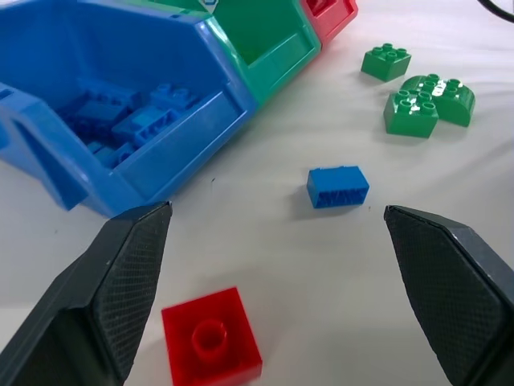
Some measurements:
Input: Suppose a sound pulse were emitted from the camera. Which would it hit later, the red block seen at (213, 351) or the small blue block seen at (334, 186)?
Output: The small blue block
Input: In a depth map where nearer surfaces are rendered brighter, which of the red block seen at (213, 351) or the green block seen at (409, 112) would appear brighter?
Output: The red block
Input: Were the wrist camera rolled upside down about its lens axis, would the red block seen at (213, 351) show up to the left or right of the small blue block seen at (334, 186)?
Output: Right
Input: After turning this image a quarter turn counterclockwise, is the small blue block seen at (334, 186) above or below the red block seen at (213, 351)?
Output: Above
Input: Suppose a fan blew on the green block seen at (409, 112) from the side that faces away from the centre of the picture. Which way would it get pushed, left or right?
Output: Left
